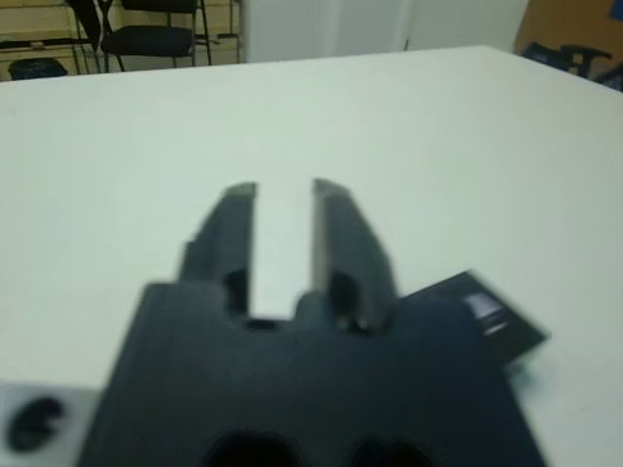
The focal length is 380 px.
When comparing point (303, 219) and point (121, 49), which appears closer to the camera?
point (303, 219)

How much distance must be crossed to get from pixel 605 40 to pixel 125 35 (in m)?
2.355

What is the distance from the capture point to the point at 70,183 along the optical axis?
1.043 feet

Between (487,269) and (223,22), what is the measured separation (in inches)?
112.52

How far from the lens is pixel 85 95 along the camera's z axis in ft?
1.550

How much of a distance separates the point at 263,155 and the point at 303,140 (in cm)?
5.8

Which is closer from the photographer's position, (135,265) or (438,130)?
(135,265)

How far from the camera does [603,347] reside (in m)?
0.243

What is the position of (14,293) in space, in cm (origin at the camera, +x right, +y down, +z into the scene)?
(-18.3, 3.8, 22.2)

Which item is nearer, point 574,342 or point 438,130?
point 574,342

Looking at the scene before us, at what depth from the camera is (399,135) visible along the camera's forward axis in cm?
45.8

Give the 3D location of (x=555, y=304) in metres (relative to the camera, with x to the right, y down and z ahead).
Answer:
(0.161, 0.047, 0.267)

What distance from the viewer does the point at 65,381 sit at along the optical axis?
186mm

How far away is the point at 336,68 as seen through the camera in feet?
2.173

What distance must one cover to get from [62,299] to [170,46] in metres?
2.163

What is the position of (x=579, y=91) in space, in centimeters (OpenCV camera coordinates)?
(45.2, -24.0, 66.5)

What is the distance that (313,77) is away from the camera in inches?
23.98

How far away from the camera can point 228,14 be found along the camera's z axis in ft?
8.444

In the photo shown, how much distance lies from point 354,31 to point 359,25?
0.180ft

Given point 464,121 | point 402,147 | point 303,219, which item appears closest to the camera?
point 303,219

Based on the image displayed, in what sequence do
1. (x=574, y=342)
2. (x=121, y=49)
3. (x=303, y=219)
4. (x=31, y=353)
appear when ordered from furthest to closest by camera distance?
(x=121, y=49)
(x=303, y=219)
(x=574, y=342)
(x=31, y=353)

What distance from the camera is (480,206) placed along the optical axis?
352 millimetres

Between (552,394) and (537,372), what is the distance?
13 mm
